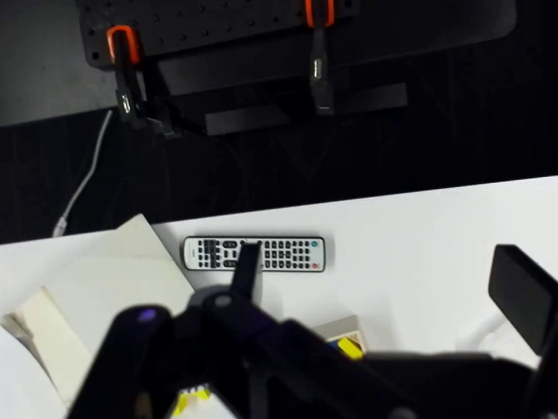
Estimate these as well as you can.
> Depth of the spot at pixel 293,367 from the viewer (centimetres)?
8.4 centimeters
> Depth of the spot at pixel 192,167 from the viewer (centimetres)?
135.0 centimeters
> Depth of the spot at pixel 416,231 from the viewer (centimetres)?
58.2 centimeters
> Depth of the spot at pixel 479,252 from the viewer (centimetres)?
57.1 centimeters
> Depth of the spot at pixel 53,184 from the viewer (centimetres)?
143.1 centimeters
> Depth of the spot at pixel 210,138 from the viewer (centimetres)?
133.2 centimeters
